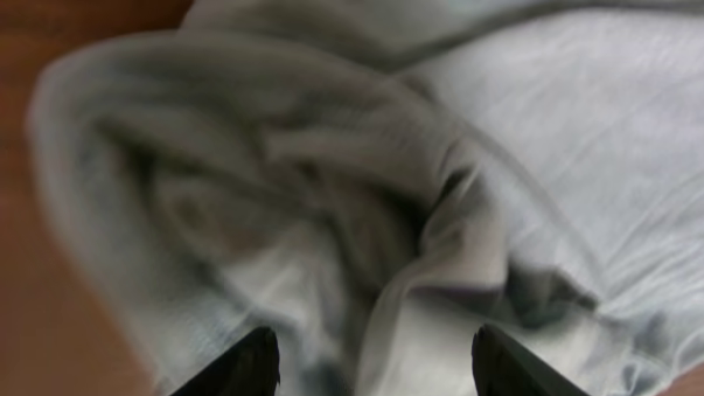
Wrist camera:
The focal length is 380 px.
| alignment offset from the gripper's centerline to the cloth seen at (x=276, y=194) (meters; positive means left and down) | (0.033, -0.022) |
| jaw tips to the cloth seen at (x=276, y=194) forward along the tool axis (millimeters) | 44 |
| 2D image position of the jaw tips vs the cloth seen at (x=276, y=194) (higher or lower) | lower |
